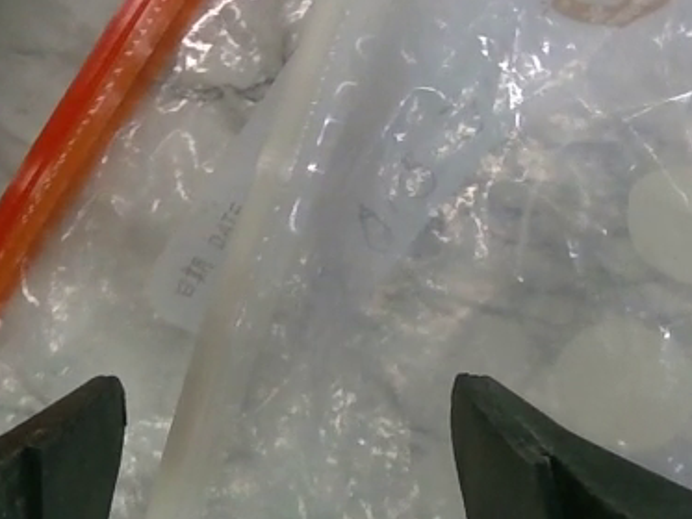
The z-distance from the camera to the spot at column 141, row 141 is 18.0 centimeters.
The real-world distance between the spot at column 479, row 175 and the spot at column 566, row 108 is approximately 2.6 centimeters.
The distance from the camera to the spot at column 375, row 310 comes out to 19.6 centimeters.
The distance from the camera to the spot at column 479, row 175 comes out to 18.5 centimeters.
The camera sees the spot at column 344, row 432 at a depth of 20.8 centimeters.
